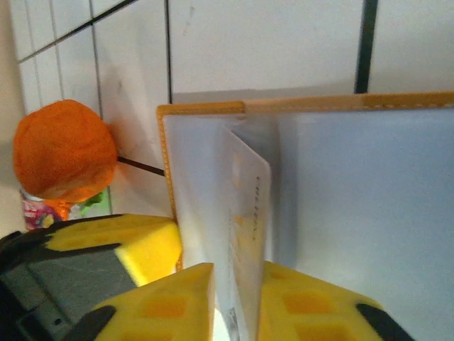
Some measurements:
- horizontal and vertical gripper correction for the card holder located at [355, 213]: right by 3cm / up by 3cm
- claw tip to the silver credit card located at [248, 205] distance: 3cm
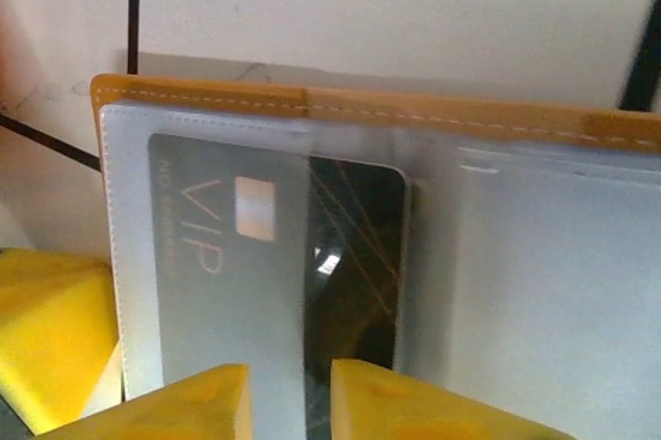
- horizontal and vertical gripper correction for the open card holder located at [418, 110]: right by 2cm / up by 4cm
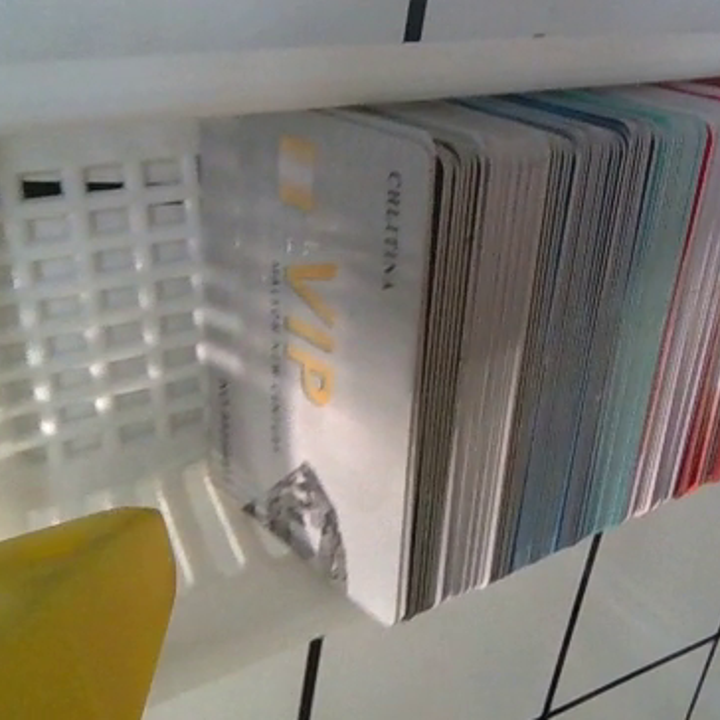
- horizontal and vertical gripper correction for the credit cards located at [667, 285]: right by 3cm / up by 1cm
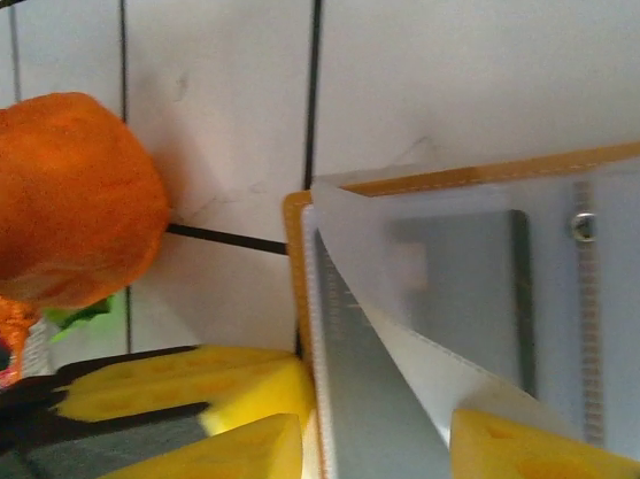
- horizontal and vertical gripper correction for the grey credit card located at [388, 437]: right by 0cm / down by 2cm
